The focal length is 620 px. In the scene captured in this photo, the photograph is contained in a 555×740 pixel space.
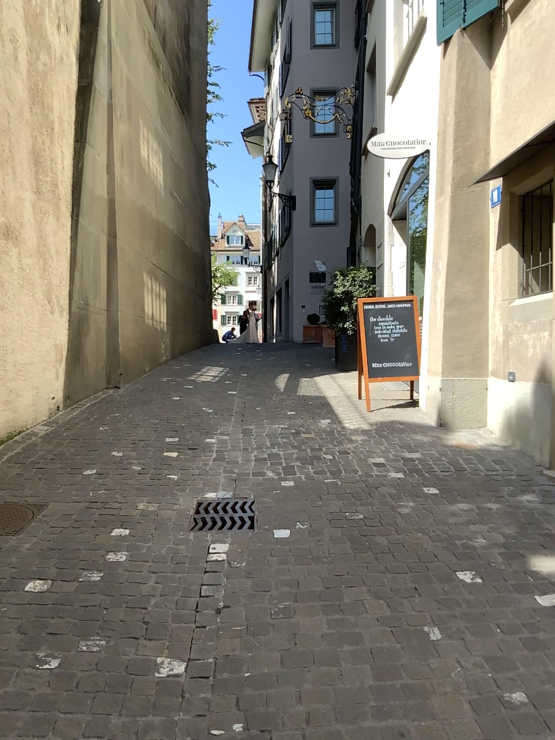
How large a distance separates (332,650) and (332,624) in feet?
0.56

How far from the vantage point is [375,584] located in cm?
278

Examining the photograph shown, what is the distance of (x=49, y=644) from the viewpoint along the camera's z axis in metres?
2.30

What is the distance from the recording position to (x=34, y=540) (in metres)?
3.20

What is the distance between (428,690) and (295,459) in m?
2.67

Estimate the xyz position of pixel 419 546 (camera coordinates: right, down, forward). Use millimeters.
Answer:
(717, 911, 3148)

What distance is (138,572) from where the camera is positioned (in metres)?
2.88

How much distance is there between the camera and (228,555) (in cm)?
309

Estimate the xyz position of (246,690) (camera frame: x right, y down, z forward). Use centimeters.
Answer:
(-11, 110, 209)

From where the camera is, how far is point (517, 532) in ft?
10.8

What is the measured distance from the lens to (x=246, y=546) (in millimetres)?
3197

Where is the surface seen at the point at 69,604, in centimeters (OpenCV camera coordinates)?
(-88, 99, 258)

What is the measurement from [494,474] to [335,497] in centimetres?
119

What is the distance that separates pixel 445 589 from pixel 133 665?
1.35 metres

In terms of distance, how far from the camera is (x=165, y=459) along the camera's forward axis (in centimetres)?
467

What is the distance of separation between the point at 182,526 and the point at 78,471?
1274 millimetres

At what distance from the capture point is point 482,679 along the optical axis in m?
2.11
